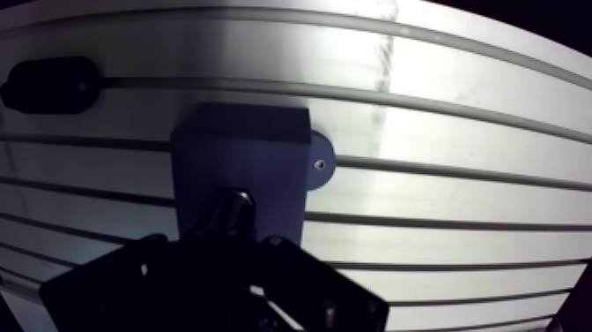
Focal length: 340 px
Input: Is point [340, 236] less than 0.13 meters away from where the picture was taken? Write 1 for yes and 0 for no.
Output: 0
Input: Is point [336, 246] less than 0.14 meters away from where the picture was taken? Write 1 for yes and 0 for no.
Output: 0
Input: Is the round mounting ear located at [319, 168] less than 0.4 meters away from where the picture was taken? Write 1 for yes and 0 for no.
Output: 1
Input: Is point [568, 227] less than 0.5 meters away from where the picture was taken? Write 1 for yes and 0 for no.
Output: 1
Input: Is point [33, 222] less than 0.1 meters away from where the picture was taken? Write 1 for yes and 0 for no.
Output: 0
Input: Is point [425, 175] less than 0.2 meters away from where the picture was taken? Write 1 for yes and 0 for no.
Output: 0
